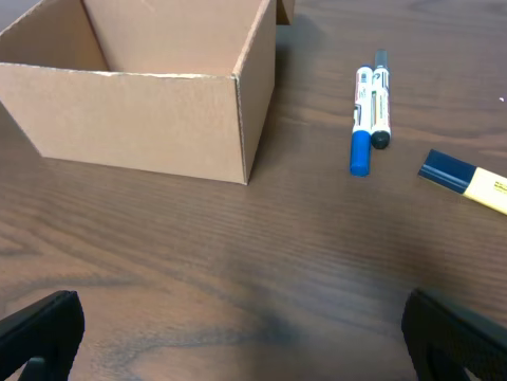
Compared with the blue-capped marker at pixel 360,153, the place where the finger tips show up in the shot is lower.
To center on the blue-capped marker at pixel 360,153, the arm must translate right.
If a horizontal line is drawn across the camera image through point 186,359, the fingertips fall above it.
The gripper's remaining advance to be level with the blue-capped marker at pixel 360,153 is 183 millimetres.
